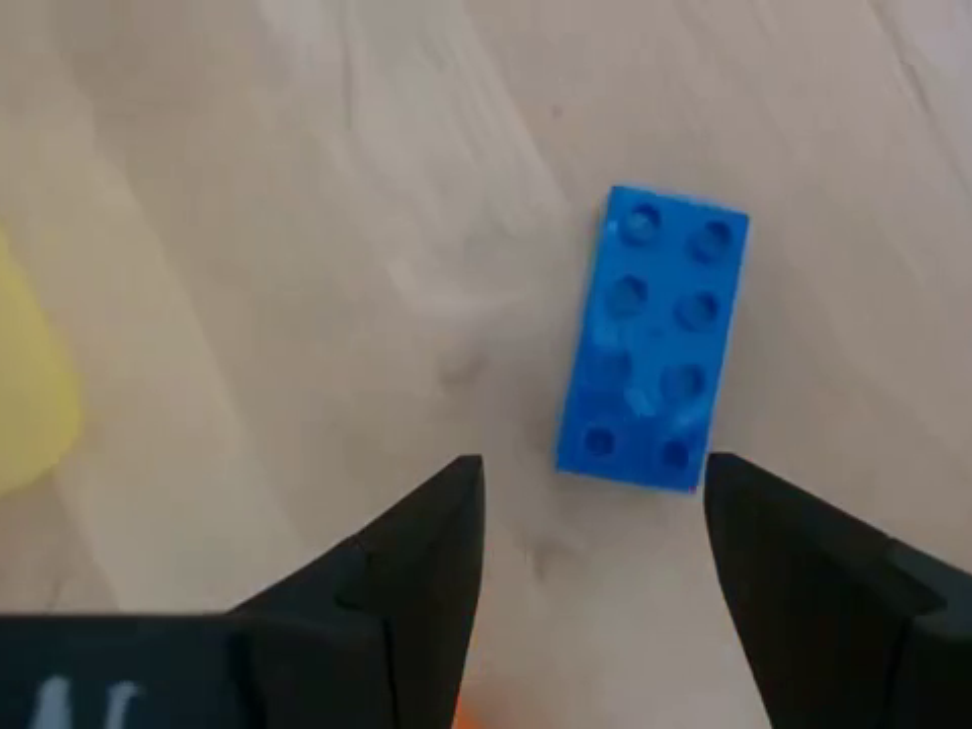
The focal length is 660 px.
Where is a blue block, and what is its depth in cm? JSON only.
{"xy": [673, 239], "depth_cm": 14.0}
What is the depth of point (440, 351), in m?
0.158
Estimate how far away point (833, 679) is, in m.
0.069
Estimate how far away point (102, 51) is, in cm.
15.5
